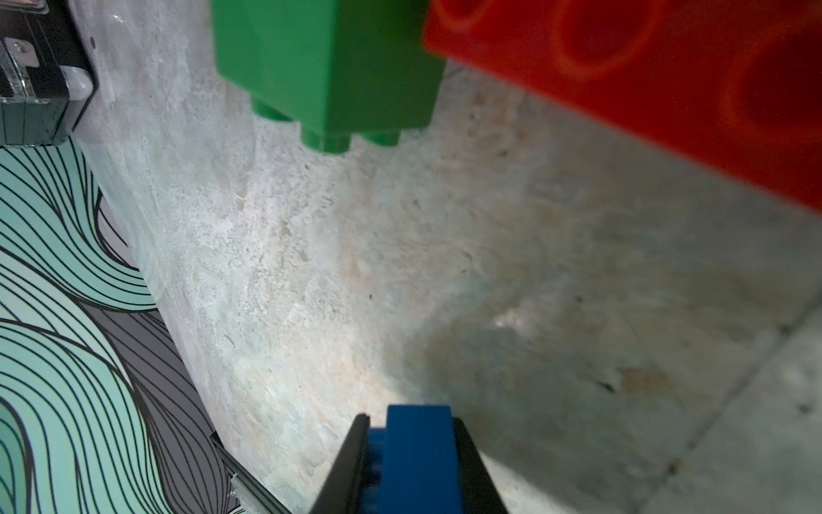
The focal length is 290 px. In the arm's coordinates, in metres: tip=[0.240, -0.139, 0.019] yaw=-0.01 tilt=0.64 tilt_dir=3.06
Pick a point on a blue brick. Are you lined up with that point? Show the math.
Blue brick: at (418, 458)
Spot straight below the gripper: (424, 401)
Offset right in the picture ≈ 0.015 m, after correcting for the viewing angle (in raw pixels, the point is left of the landing spot)
Offset up in the picture ≈ 0.016 m, after correcting for the viewing angle (in raw pixels, the point is below the landing spot)
Picture right, in the arm's axes = (cos(yaw), sin(yaw)) = (cos(-0.01), sin(-0.01)) = (1.000, -0.010)
Picture up, in the arm's axes = (-sin(yaw), cos(yaw)) = (0.010, 1.000)
Move = offset right × picture right + offset up × picture up = 0.015 × (1.000, -0.010) + 0.016 × (0.010, 1.000) = (0.015, 0.016) m
Goal = tip + move = (0.240, -0.139) + (0.015, 0.016) = (0.255, -0.123) m
Length of the move = √(0.015² + 0.016²) = 0.022 m
Lined up (within 0.02 m)? 0.022 ≥ 0.02, so no
